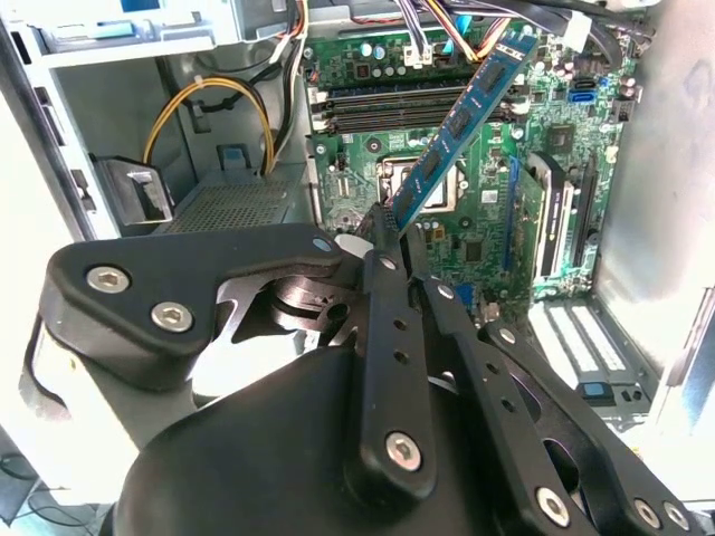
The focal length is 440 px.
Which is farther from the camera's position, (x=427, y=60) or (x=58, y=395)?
(x=427, y=60)

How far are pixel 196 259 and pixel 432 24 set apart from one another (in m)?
0.269

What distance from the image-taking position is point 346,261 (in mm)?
134

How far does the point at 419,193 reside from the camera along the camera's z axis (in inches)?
6.72

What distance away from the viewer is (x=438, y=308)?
0.112 m

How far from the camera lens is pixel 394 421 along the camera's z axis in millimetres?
72

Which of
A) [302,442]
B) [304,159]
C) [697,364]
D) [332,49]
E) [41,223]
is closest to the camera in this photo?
[302,442]

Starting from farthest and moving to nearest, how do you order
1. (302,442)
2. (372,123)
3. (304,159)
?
1. (304,159)
2. (372,123)
3. (302,442)

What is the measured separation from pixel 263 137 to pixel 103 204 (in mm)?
166

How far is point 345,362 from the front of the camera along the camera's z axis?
0.298 ft

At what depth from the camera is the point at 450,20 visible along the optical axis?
0.263 m

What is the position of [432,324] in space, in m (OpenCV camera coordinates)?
(0.019, 0.015, 0.108)

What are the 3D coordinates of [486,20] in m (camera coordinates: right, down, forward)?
(0.082, -0.153, 0.276)

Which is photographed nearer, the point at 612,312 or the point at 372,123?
the point at 372,123

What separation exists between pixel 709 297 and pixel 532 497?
241 mm

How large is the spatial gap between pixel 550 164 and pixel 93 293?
0.979ft

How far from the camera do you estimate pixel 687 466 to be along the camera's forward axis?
30.6 cm

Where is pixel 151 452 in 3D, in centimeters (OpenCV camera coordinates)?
(-2.9, 2.6, 6.1)

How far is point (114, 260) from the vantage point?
0.268ft

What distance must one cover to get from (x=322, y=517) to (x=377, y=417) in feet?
0.055

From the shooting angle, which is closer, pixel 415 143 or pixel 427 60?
pixel 427 60

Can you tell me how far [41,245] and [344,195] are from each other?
222 mm

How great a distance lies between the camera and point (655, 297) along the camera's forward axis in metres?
0.325
